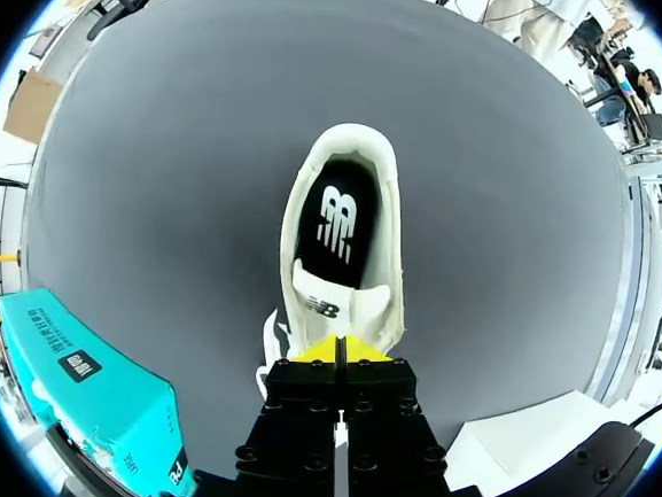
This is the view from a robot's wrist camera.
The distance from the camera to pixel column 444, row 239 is 23.7 cm.
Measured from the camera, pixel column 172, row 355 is 22.8 cm away.
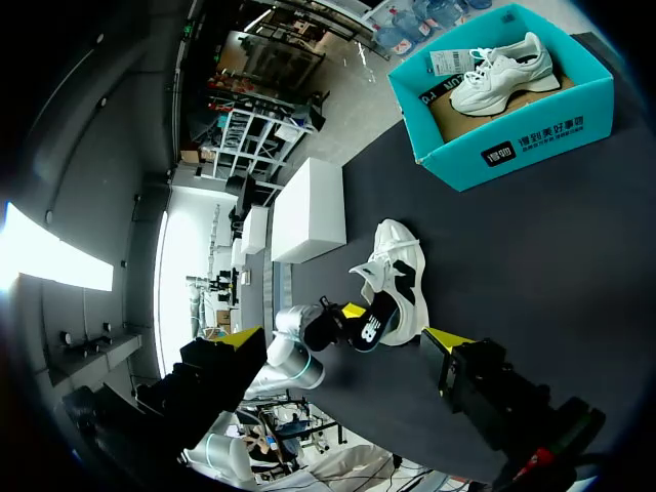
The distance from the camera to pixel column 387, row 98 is 171.3 cm.
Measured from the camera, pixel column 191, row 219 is 382.9 cm away.
